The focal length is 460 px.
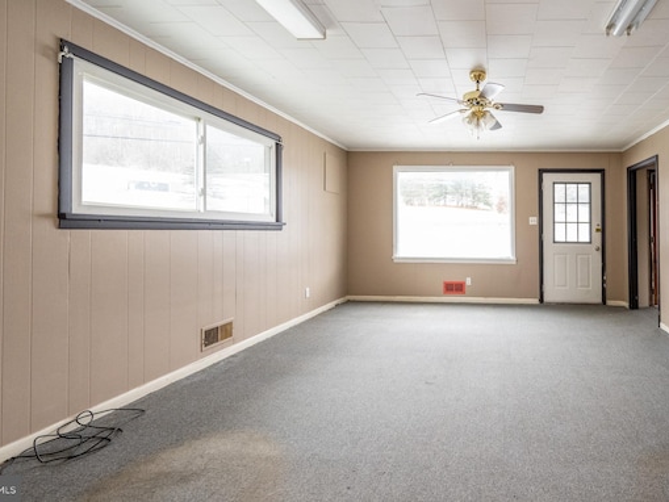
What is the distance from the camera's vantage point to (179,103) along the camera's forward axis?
140 inches

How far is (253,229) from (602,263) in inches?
214

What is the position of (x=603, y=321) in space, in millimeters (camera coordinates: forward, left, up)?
(5543, -3335, -871)

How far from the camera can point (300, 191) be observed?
5767mm

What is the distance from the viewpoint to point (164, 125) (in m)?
3.50

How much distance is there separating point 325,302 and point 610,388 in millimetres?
4138

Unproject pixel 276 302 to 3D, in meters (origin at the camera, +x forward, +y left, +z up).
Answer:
(5.16, 0.63, -0.57)

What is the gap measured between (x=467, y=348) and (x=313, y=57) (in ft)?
9.51

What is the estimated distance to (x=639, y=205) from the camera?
651 centimetres

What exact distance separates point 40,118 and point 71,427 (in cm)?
167

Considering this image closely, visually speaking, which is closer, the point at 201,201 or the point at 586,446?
the point at 586,446

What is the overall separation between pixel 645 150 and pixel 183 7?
579 centimetres

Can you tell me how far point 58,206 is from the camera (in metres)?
2.58

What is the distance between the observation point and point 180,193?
144 inches

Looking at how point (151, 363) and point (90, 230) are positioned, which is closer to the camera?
point (90, 230)

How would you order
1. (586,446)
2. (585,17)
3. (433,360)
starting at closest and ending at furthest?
(586,446)
(585,17)
(433,360)

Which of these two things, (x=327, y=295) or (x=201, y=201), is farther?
(x=327, y=295)

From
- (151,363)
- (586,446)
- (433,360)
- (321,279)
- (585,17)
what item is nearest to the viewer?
(586,446)

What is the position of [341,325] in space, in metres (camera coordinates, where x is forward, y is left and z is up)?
(5.57, -0.09, -0.89)

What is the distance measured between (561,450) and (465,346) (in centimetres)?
220

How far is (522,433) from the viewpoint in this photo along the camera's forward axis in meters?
2.44

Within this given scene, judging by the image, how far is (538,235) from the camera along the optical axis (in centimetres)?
709

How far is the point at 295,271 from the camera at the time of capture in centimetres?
564
